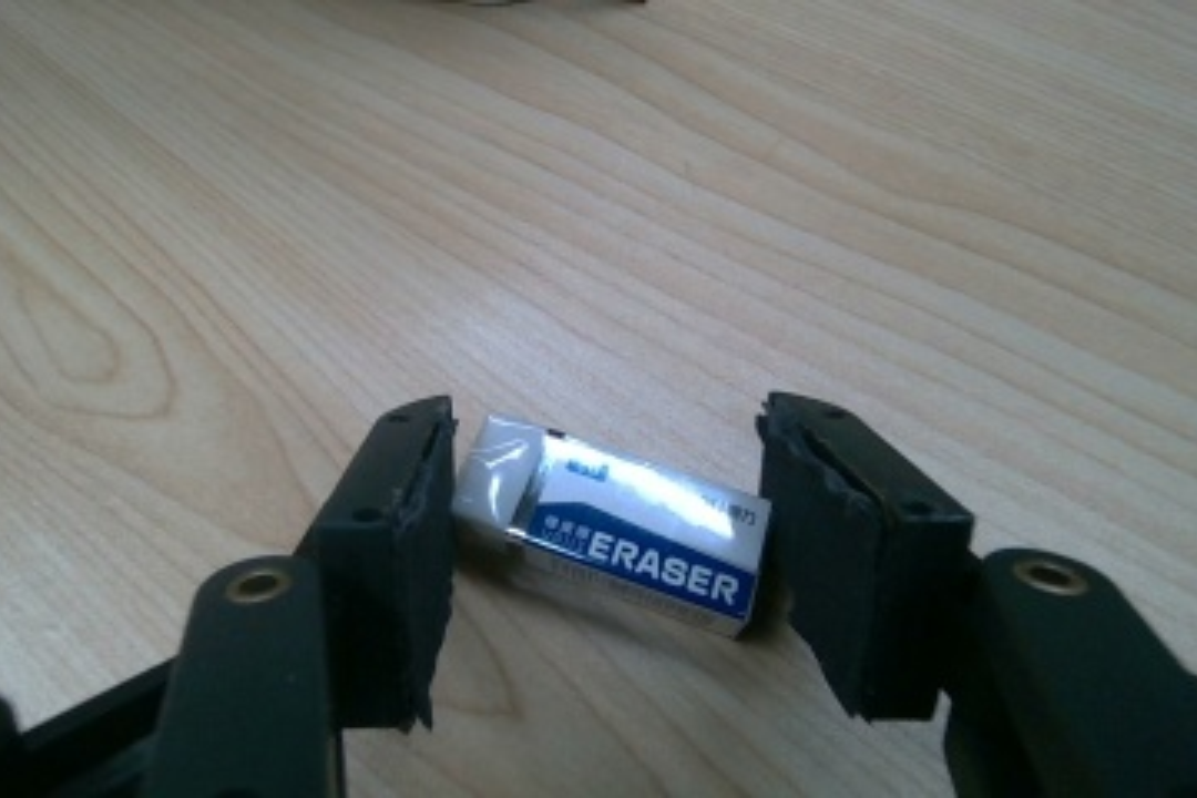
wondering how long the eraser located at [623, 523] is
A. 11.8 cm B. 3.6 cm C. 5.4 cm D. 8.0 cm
B.
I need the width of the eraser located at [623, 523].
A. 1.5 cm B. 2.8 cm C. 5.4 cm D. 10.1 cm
A.
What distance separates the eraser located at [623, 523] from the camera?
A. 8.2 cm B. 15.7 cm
A.
